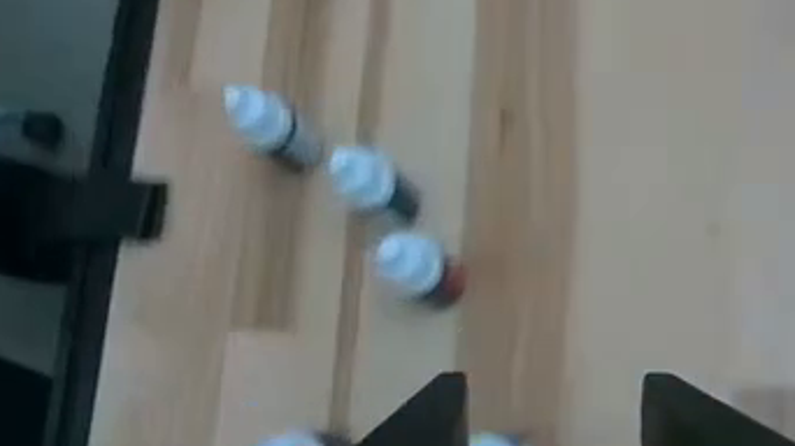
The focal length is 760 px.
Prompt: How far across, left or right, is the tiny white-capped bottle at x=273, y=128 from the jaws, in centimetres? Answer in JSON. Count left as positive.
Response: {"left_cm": 8}

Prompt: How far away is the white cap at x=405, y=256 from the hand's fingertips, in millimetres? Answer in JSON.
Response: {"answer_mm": 119}

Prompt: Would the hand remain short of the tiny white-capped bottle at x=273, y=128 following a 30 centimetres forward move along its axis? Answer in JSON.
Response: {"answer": false}

